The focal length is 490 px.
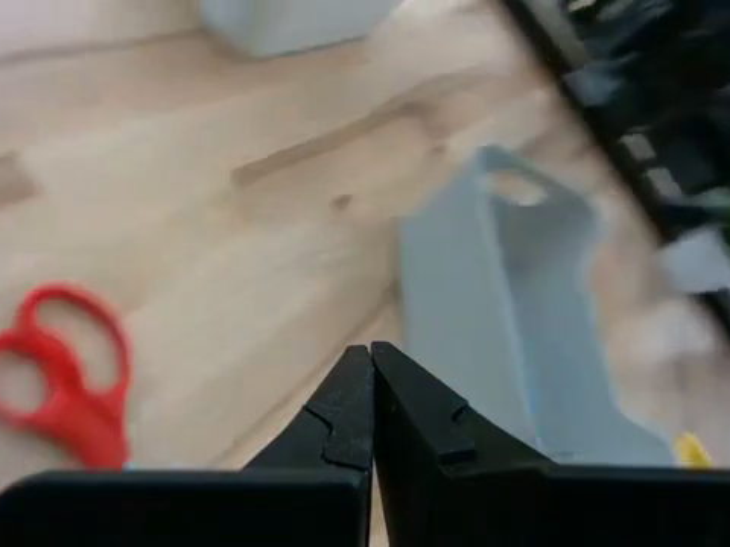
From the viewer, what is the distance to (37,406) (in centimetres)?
16.8

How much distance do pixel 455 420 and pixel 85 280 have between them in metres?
0.180

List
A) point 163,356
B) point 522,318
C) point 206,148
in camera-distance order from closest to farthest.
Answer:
point 163,356
point 206,148
point 522,318

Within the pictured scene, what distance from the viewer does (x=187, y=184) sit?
24.2cm

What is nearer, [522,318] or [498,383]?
[498,383]

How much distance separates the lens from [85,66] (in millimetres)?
230

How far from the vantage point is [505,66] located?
58.8 cm

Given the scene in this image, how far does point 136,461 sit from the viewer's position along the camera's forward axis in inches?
7.17

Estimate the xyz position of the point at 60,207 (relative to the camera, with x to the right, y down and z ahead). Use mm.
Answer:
(-130, -28, 199)

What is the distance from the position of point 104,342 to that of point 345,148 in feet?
0.703

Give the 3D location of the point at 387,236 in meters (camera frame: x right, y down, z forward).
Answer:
(0.014, -0.025, 0.337)

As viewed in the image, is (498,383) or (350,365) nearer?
(350,365)

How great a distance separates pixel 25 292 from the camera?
0.586ft

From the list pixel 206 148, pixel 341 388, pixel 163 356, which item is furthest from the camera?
pixel 206 148

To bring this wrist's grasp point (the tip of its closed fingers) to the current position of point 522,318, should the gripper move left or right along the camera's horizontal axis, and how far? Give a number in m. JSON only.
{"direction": "right", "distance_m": 0.120}

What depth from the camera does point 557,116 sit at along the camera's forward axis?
0.627 meters

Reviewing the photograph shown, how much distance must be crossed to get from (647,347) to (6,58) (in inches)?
22.94

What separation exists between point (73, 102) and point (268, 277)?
0.124 meters

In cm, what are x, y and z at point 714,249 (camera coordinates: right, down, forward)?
(40.0, -2.7, 60.0)

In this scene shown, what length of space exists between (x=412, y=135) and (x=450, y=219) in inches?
5.62

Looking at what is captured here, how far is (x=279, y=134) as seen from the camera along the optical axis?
30.2 centimetres

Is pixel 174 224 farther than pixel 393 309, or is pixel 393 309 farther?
pixel 393 309

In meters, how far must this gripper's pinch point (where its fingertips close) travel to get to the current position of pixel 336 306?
0.164

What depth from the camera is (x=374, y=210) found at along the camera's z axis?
0.340m

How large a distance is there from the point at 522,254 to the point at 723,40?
406 mm

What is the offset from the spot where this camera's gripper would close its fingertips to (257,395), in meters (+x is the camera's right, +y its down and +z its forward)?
(-0.050, 0.037, 0.114)

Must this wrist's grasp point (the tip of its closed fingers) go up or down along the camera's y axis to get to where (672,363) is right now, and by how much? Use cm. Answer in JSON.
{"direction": "down", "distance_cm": 7.7}
